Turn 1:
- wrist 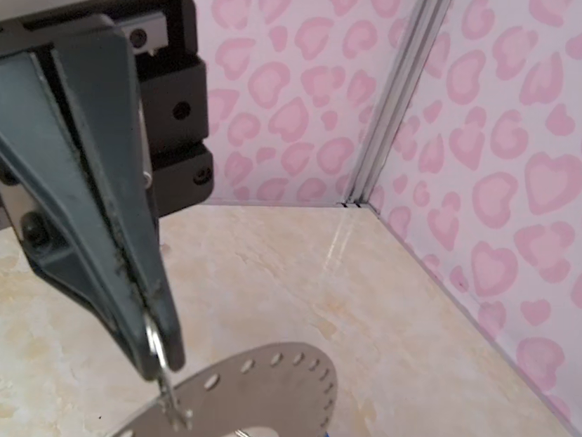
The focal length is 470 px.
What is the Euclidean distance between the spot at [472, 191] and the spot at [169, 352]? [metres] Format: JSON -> {"estimate_m": 0.721}
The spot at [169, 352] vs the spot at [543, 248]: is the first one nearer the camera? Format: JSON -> {"estimate": true}
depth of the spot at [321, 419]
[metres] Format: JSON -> {"estimate_m": 0.144}
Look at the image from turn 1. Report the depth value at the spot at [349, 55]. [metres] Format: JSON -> {"estimate_m": 0.823}
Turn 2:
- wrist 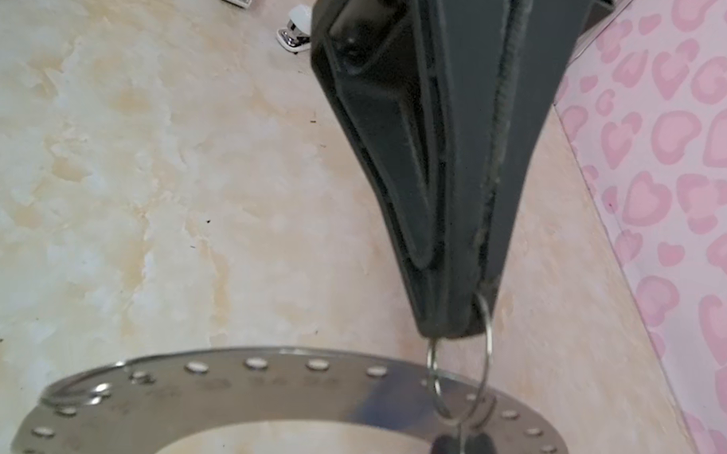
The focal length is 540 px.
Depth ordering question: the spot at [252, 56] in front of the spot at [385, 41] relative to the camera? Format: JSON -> {"estimate": false}
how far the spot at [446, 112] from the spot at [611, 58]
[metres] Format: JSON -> {"estimate_m": 0.789}
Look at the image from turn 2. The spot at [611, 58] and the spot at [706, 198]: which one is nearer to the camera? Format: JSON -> {"estimate": "spot at [706, 198]"}
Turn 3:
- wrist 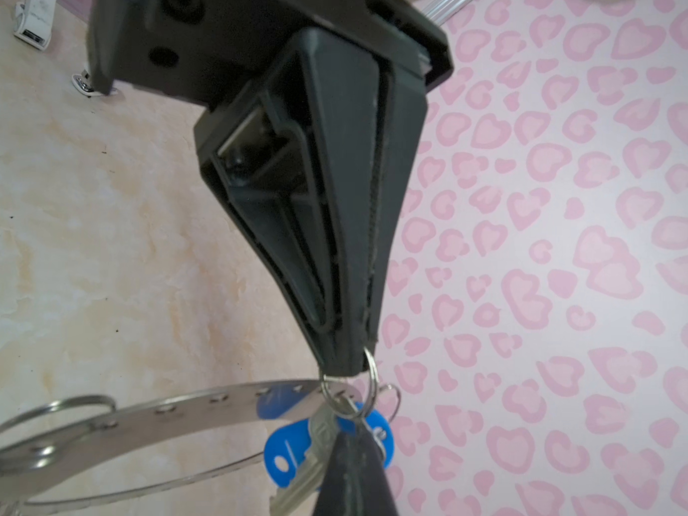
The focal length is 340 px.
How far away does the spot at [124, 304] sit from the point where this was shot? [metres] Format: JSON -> {"estimate_m": 0.373}
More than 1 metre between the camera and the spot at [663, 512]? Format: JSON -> {"estimate": false}
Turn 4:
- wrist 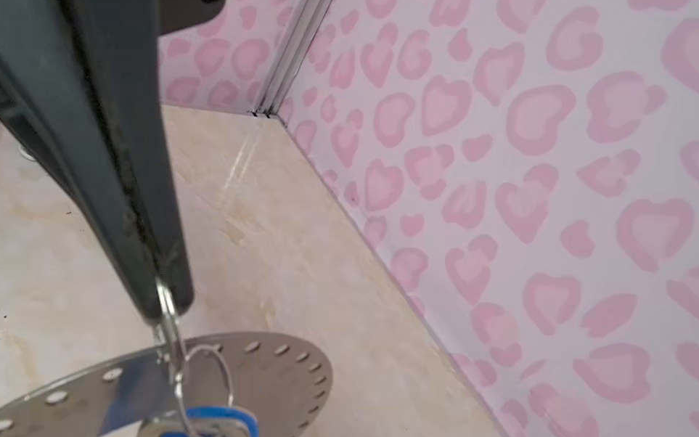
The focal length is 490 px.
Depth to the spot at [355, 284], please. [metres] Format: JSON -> {"estimate_m": 0.664}
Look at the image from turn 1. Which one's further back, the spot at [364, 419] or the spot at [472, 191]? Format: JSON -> {"estimate": "spot at [472, 191]"}
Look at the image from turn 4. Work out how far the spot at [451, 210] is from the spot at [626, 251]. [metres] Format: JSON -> {"estimate_m": 0.189}
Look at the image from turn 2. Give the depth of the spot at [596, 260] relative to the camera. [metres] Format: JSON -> {"estimate_m": 0.630}
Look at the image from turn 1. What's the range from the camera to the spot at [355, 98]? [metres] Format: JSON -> {"estimate_m": 0.871}
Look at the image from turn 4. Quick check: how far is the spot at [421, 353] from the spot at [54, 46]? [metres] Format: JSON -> {"estimate_m": 0.611}
